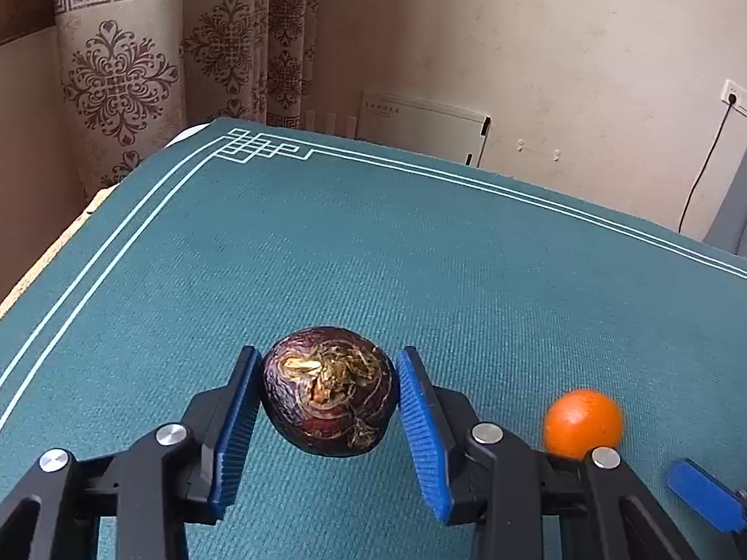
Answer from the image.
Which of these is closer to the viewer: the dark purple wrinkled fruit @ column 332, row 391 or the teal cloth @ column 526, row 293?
The dark purple wrinkled fruit

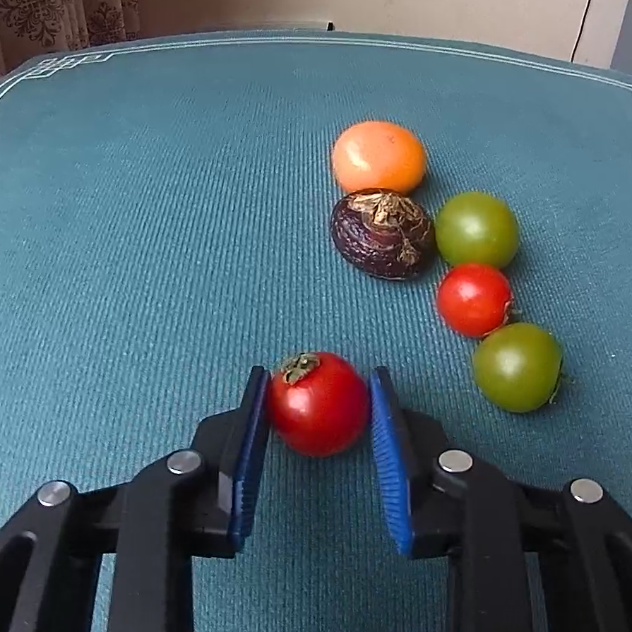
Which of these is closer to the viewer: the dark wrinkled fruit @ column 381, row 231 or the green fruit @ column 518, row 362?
The green fruit

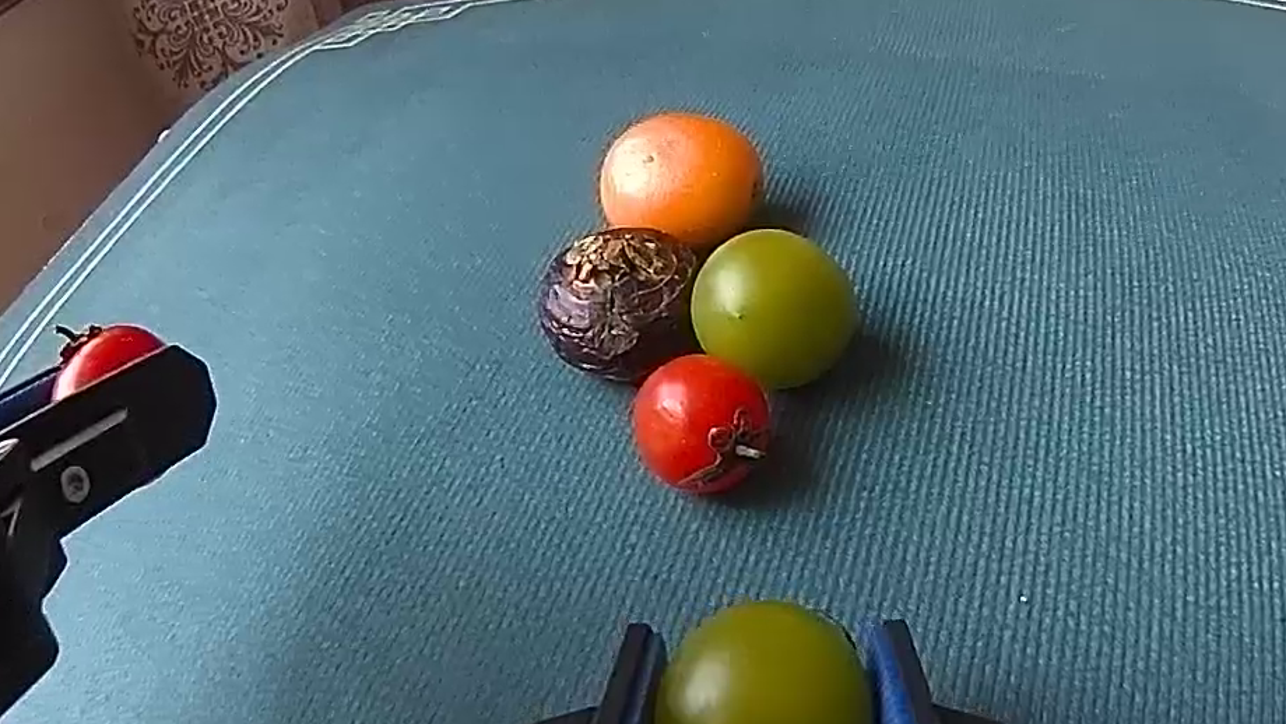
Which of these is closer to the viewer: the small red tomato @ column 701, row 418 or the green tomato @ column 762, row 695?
The green tomato

